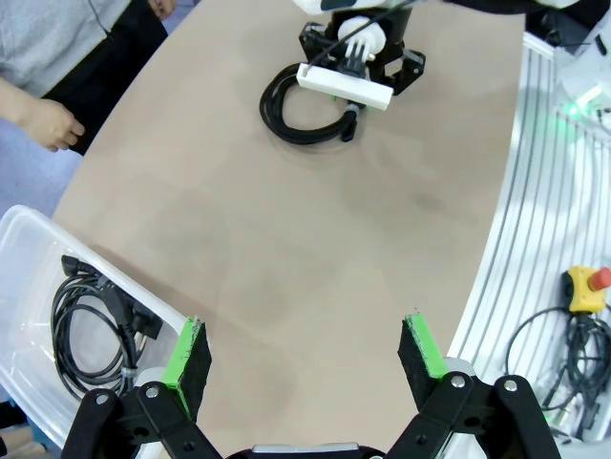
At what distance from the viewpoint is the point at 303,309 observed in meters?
0.40

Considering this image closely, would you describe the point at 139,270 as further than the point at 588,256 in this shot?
No

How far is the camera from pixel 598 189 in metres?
0.57

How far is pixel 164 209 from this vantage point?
438 millimetres

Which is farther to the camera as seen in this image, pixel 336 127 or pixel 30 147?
pixel 30 147

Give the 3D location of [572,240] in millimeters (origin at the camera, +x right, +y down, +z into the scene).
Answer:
(533, 11, 546)

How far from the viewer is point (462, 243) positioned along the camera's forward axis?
0.41 metres

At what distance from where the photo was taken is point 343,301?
0.40 metres

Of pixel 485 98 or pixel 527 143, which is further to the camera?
pixel 527 143

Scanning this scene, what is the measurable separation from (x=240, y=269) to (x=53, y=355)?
287 millimetres

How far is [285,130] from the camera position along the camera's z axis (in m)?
0.44

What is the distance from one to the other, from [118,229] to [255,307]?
223 mm

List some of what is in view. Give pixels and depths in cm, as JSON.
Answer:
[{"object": "emergency-stop button", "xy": [584, 283], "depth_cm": 46.4}]

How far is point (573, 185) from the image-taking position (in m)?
0.57

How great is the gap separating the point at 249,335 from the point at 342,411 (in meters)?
0.14

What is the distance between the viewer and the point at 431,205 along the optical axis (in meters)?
0.42

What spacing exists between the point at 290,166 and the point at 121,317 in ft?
0.90

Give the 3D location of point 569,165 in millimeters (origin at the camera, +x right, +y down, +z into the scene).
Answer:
(570, -148, 582)
